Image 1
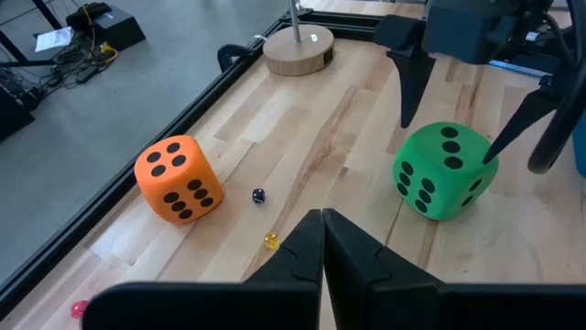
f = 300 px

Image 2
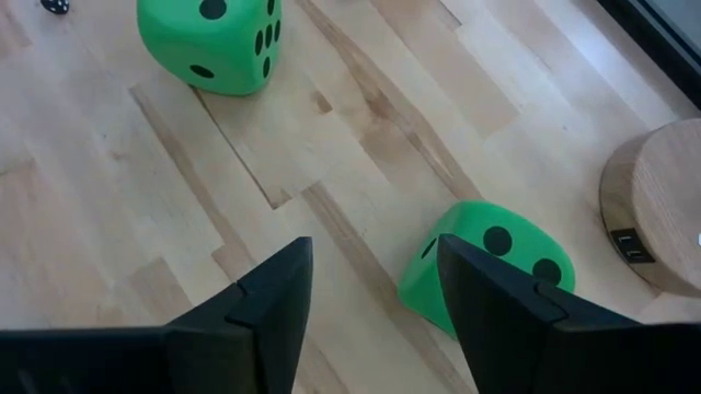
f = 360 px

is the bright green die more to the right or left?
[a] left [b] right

a

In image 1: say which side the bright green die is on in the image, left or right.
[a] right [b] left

a

